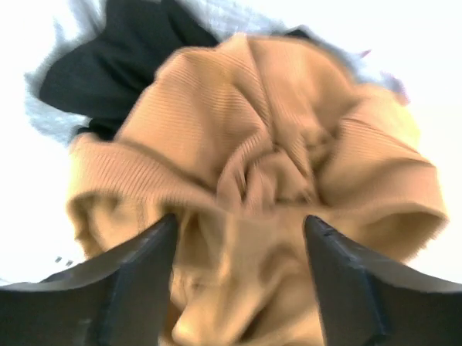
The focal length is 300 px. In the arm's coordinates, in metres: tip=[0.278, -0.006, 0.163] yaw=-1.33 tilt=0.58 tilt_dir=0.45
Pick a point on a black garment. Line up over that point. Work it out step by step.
Black garment: pixel (98, 81)
Where the gripper would land: (244, 220)
Offset right in the picture ≈ -0.107 m
Offset up in the picture ≈ 0.066 m
Picture right, in the arm's axes = (cos(yaw), sin(yaw)) = (cos(-1.33), sin(-1.33)) = (0.238, -0.971)
Picture up, in the arm's axes = (-sin(yaw), cos(yaw)) = (0.971, 0.238)
Move = offset right · picture right + offset up · picture up = -0.107 · (0.238, -0.971) + 0.066 · (0.971, 0.238) = (0.039, 0.120) m
Goal = tip + move = (0.278, -0.006) + (0.039, 0.120) = (0.317, 0.114) m
Distance to move = √(0.039² + 0.120²) = 0.126 m
Already lined up (within 0.02 m)? 0.126 ≥ 0.02, so no
